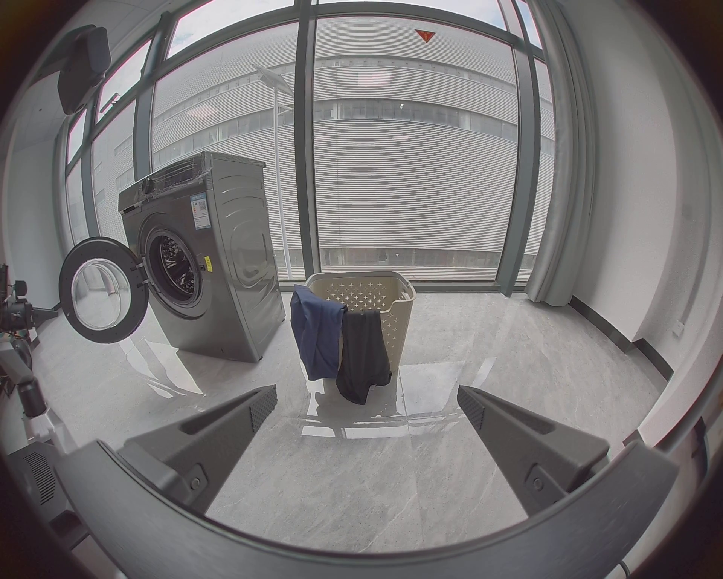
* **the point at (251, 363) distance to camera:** 30.8 in.
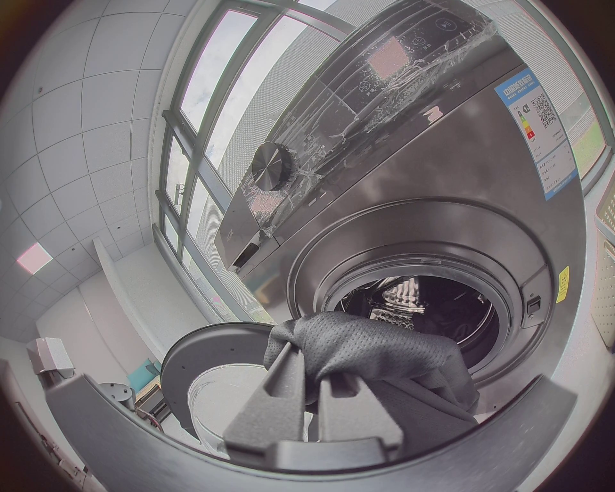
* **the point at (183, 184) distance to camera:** 69.1 in.
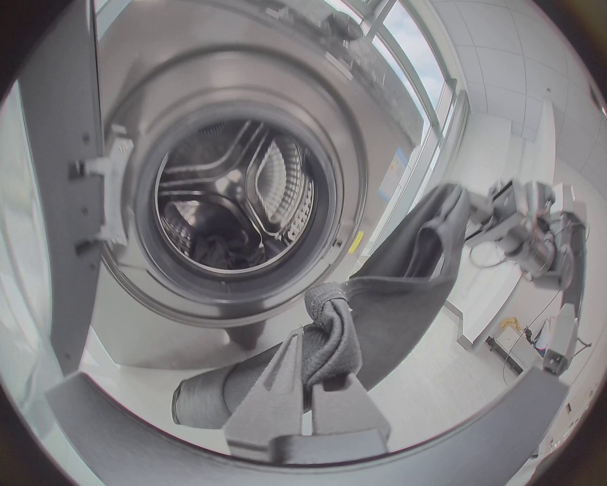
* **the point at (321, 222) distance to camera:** 12.4 in.
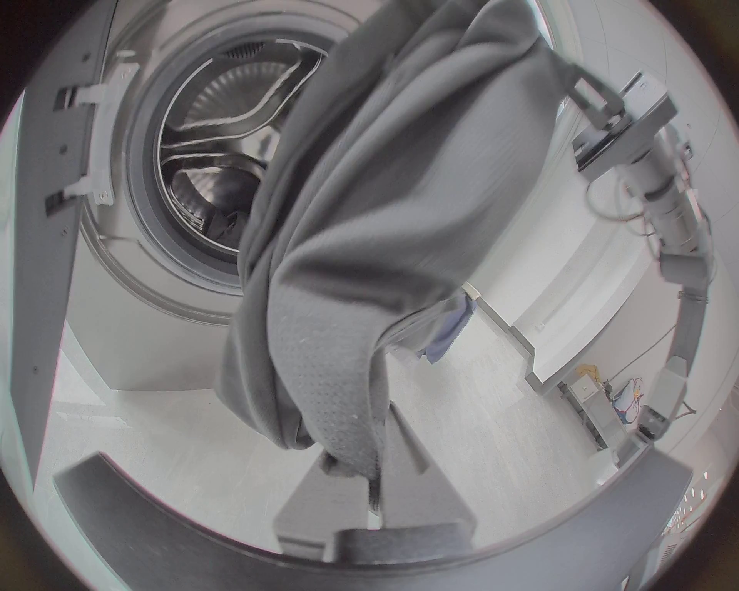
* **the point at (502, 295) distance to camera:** 79.1 in.
